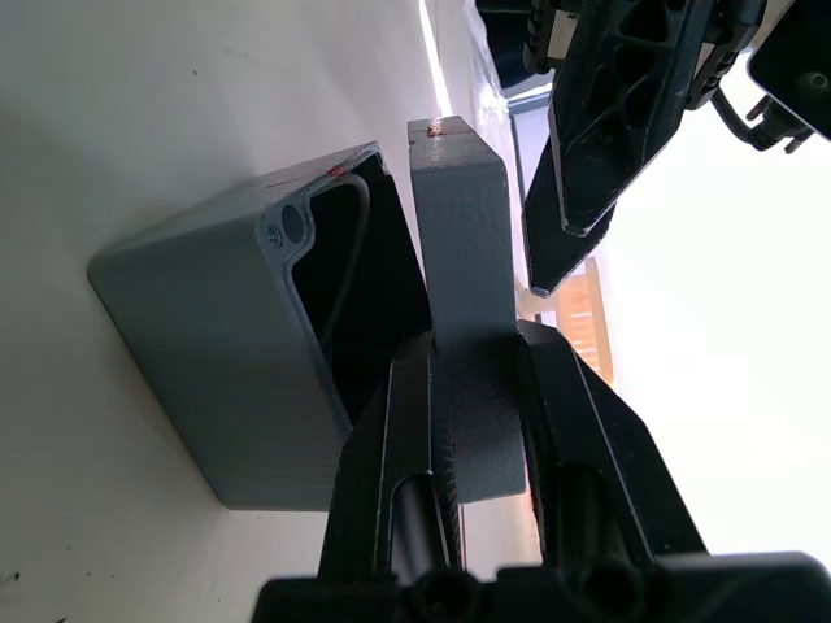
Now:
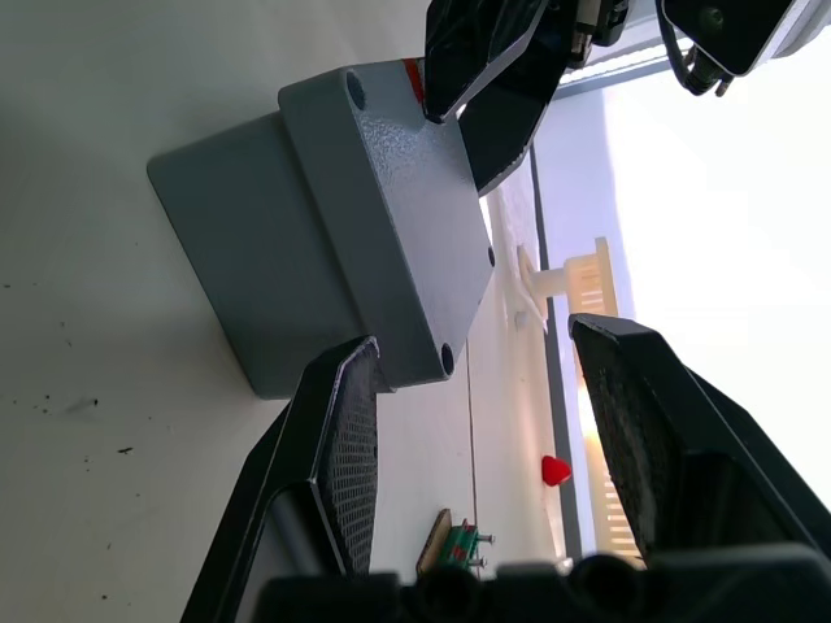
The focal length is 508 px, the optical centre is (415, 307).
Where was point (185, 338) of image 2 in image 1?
[135, 464]
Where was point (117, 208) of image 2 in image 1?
[49, 330]
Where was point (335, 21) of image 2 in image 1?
[312, 60]
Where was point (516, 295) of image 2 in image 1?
hidden
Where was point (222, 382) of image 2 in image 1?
[182, 503]
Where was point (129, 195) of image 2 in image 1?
[64, 310]
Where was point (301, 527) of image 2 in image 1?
on the gripper
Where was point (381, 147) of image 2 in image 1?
moved
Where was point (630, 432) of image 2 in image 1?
on the gripper
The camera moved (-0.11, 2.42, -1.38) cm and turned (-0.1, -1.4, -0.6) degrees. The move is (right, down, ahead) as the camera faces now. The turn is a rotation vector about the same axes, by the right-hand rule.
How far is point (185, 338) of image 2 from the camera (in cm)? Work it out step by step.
Match in image 1: (135, 464)
Lens distortion: small
Without the rotation = (135, 464) rotated by (0.1, 1.4, 0.6) degrees = (150, 458)
Parallax in y = 458 − 338 = 120 px
Pixels from centre = 458 − 307 = 151 px
Depth = (focal length × move down − pixels from centre × move ahead) ÷ parallax = (508 × 2.42 − 151 × (-1.38)) ÷ 120 = (1229.36 − (-208.38)) ÷ 120 = 1437.74 ÷ 120 = 12.0 cm
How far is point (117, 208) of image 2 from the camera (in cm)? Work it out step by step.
Match in image 1: (49, 330)
Lens distortion: small
Without the rotation = (49, 330) rotated by (0.1, 1.4, 0.6) degrees = (67, 325)
Parallax in y = 325 − 208 = 117 px
Pixels from centre = 325 − 307 = 18 px
Depth = (focal length × move down − pixels from centre × move ahead) ÷ parallax = (508 × 2.42 − 18 × (-1.38)) ÷ 117 = (1229.36 − (-24.84)) ÷ 117 = 1254.2 ÷ 117 = 10.7 cm
